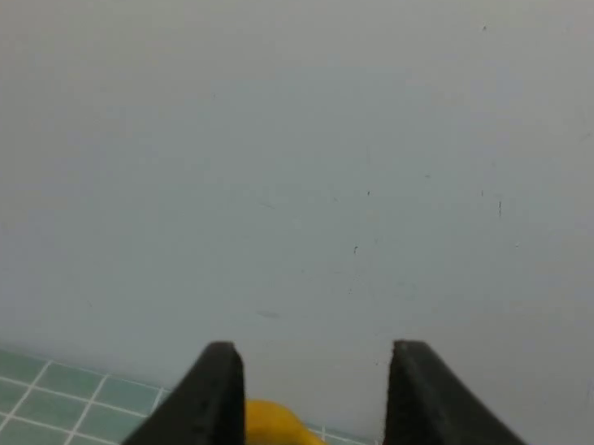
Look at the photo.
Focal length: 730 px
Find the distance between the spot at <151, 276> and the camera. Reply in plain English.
The spot at <151, 276> is at a depth of 0.609 m.
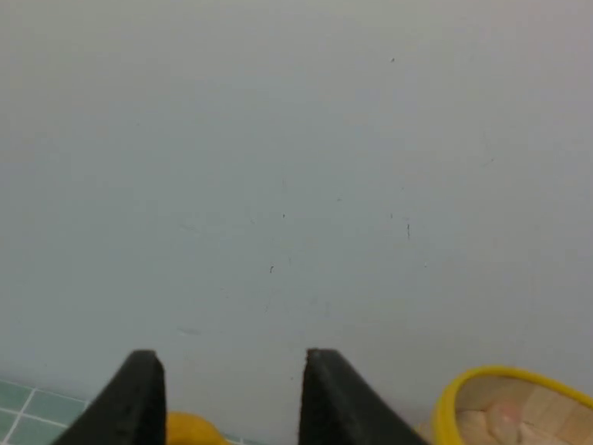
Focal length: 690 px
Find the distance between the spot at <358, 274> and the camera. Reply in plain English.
The spot at <358, 274> is at a depth of 0.599 m.
